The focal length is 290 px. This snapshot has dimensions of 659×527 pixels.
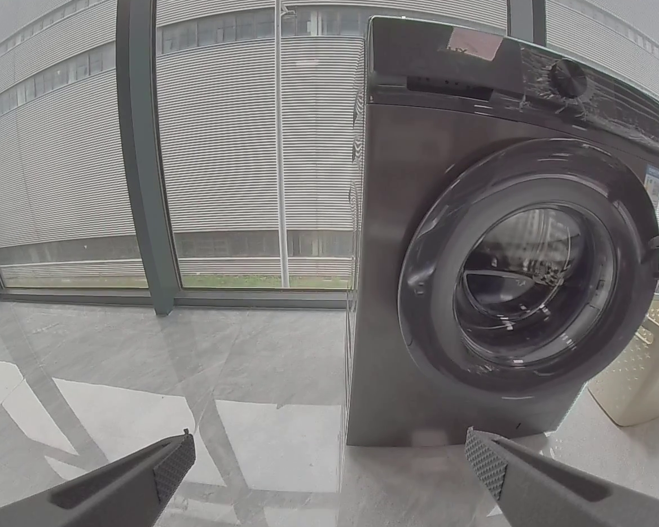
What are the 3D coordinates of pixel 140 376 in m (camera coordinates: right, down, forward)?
(-0.630, 0.367, 0.817)

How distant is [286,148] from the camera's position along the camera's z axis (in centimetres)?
108.8

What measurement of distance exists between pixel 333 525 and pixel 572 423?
0.744 metres

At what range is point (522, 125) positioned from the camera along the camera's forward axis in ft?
1.153

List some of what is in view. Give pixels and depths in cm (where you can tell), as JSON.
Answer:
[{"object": "basket", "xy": [644, 376]}, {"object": "machine", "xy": [394, 286], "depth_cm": 45.3}]

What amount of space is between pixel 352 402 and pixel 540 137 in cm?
57.5

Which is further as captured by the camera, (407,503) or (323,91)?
(323,91)

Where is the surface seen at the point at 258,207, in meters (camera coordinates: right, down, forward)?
(-0.291, -0.232, 1.178)

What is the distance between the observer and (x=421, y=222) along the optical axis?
39.0cm

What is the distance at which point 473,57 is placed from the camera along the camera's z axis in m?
0.320

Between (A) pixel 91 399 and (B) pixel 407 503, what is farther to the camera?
(A) pixel 91 399

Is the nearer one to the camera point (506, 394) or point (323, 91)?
point (506, 394)

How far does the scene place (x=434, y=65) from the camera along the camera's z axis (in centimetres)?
32.6

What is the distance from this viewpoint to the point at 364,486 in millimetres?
532

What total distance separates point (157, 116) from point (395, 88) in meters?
1.095

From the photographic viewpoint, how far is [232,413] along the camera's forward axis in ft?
2.344

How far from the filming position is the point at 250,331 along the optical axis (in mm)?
1096

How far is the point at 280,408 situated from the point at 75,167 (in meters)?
1.371
